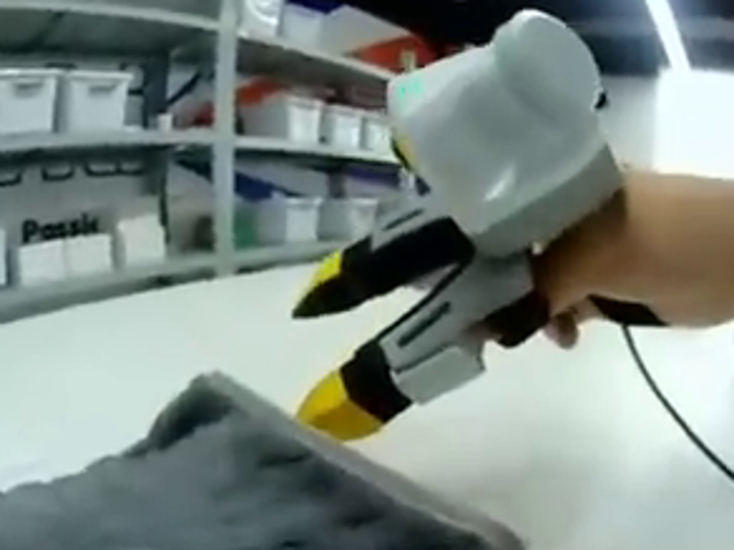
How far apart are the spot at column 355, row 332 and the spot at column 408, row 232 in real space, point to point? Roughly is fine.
0.32 m.
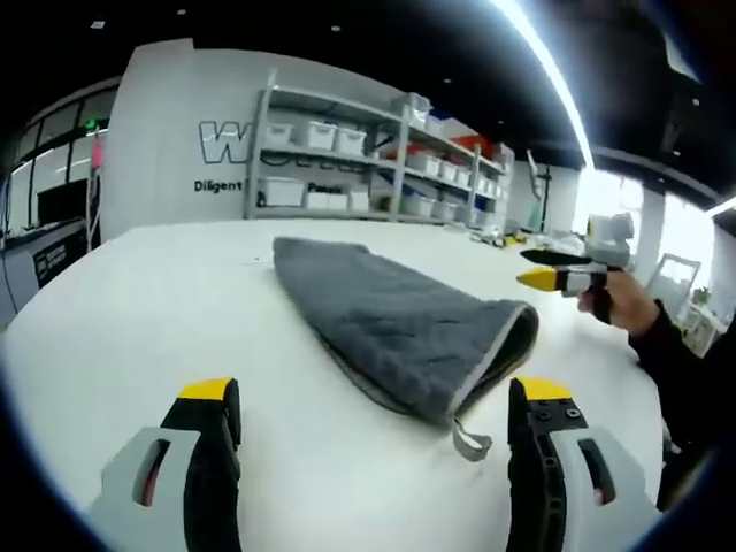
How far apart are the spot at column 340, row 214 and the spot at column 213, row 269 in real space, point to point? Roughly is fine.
2.21 m.
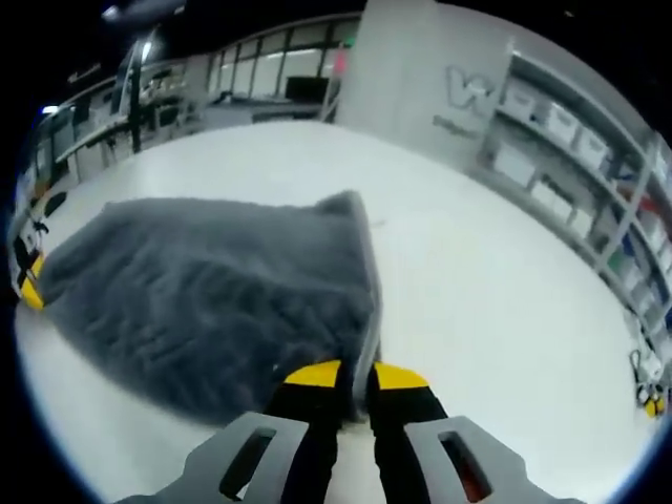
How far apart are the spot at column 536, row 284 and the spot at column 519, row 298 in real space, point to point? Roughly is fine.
0.09 m.
